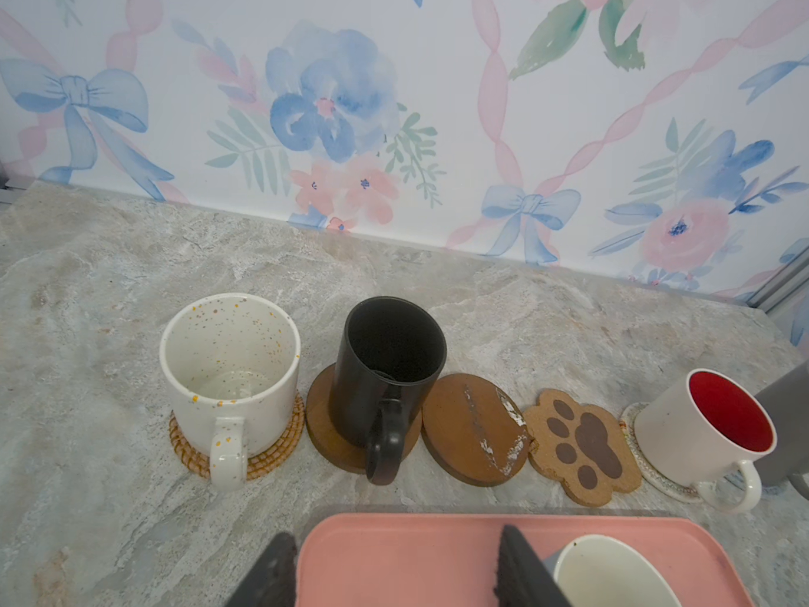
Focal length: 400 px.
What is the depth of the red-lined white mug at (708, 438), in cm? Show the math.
Actual size ≈ 11.0 cm
Edge pixels: (681, 486), (740, 385)
Size in the image = √((740 - 681)² + (486 - 385)²) = 117 px
Distance from the camera = focal length · actual size / size in the image = 400 · 11.0 / 117 = 37.6 cm
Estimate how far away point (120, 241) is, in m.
0.437
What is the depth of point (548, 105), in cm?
47.8
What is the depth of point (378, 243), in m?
0.542
